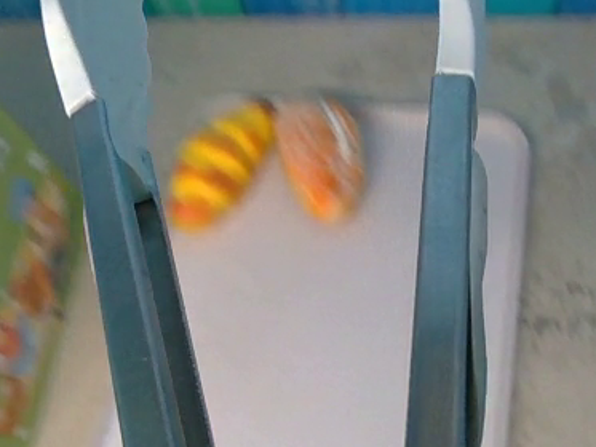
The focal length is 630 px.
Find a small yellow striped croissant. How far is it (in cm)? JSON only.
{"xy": [221, 157], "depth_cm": 47.6}
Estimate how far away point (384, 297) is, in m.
0.447
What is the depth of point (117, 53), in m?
0.124
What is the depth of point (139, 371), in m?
0.086
